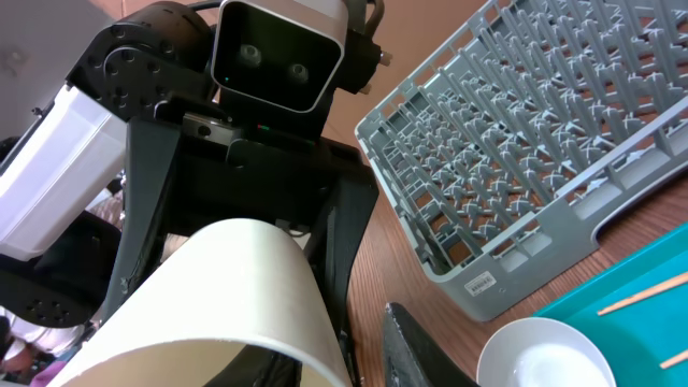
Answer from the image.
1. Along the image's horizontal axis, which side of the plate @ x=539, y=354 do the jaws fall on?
left
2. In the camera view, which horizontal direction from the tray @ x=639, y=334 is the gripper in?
left
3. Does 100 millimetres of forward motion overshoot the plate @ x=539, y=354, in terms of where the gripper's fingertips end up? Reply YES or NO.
NO
